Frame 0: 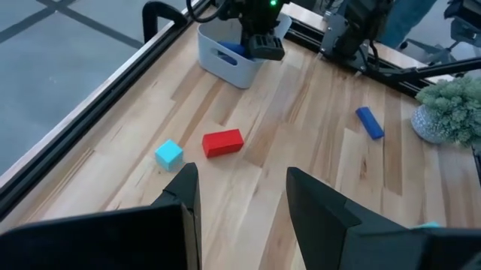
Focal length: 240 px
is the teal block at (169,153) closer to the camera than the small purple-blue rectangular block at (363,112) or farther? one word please closer
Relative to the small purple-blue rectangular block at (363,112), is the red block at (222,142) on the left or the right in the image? left
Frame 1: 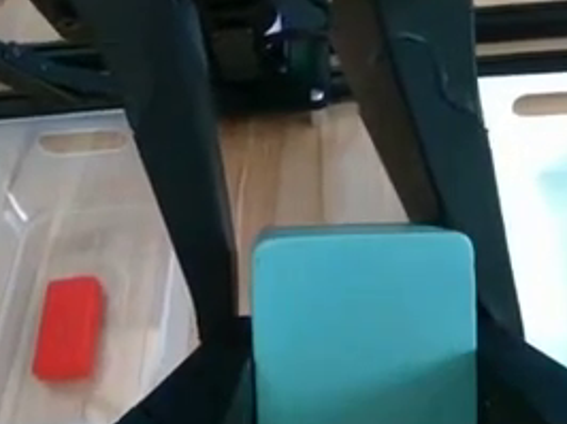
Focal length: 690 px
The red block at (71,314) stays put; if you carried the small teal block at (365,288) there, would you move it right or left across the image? left
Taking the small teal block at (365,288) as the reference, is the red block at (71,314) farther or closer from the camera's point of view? farther
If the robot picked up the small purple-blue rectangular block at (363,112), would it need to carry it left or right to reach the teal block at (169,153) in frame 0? left
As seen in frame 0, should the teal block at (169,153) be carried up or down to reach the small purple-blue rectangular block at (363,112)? up
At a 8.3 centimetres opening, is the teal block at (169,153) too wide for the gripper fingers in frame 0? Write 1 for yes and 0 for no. 0
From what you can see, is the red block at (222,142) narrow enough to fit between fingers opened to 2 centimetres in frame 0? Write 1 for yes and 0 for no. 0
